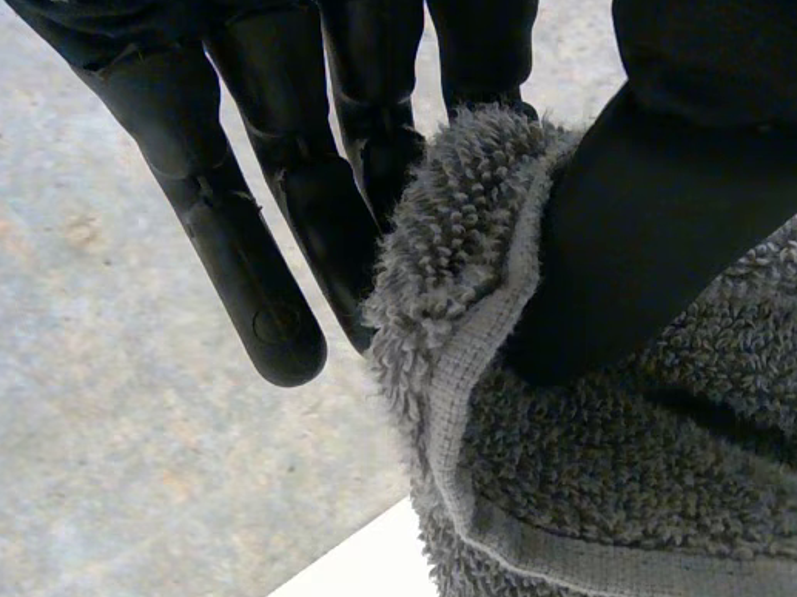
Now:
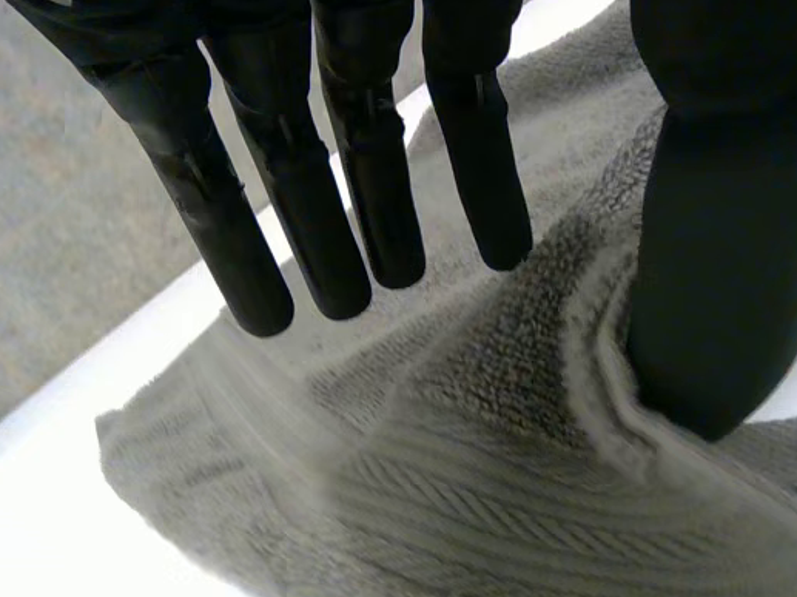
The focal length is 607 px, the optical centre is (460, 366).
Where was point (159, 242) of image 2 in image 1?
[259, 560]
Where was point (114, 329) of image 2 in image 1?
out of view
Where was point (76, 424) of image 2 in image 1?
out of view
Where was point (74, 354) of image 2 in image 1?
out of view
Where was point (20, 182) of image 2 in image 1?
[151, 503]
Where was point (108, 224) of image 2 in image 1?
[217, 541]
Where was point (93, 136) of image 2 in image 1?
[222, 464]
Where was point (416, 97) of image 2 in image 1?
hidden
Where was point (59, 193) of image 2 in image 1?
[181, 513]
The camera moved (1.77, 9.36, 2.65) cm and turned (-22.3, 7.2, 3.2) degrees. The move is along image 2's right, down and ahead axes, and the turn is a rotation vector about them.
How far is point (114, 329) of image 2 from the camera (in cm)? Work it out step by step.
Same point in image 1: out of view, so can't triangulate
Depth ≈ 61.7 cm
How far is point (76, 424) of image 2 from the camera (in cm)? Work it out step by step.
Same point in image 1: out of view, so can't triangulate
Depth ≈ 47.5 cm
